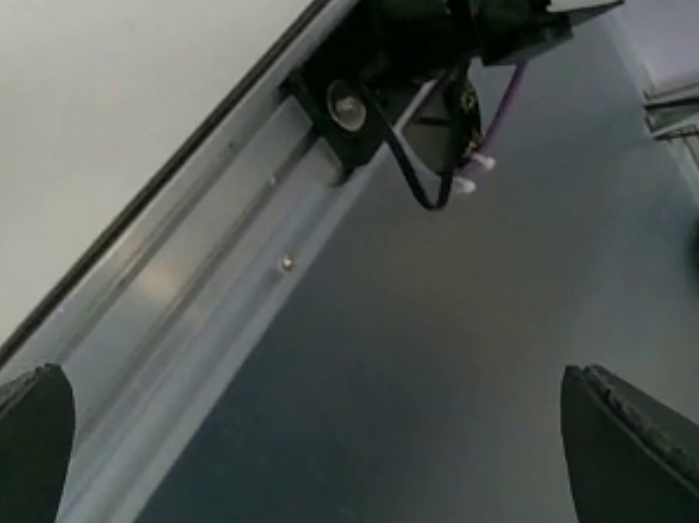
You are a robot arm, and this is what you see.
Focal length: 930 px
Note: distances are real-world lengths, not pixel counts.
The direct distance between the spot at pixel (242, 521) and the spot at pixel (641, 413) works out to 355 mm.
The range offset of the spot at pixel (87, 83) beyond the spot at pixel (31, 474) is 290 mm.
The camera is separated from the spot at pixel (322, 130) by 520 mm.
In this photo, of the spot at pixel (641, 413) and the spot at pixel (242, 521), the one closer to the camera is the spot at pixel (641, 413).
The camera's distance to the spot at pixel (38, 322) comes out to 384 mm.
